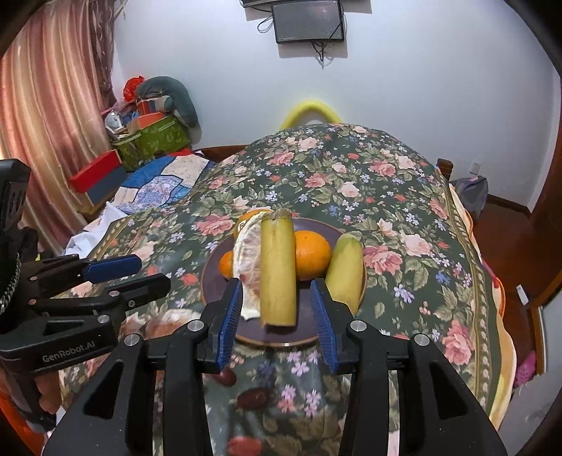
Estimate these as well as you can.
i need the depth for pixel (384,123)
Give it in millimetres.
1123 millimetres or so.
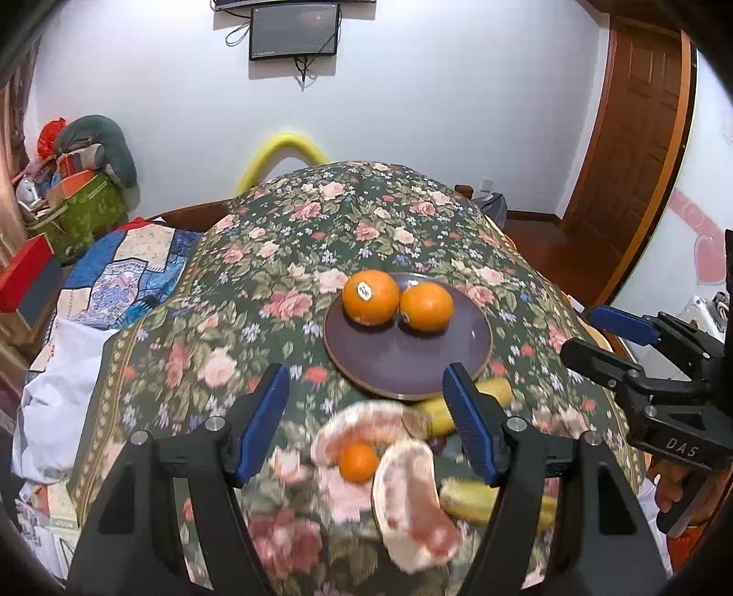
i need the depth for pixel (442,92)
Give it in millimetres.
1189 millimetres or so.
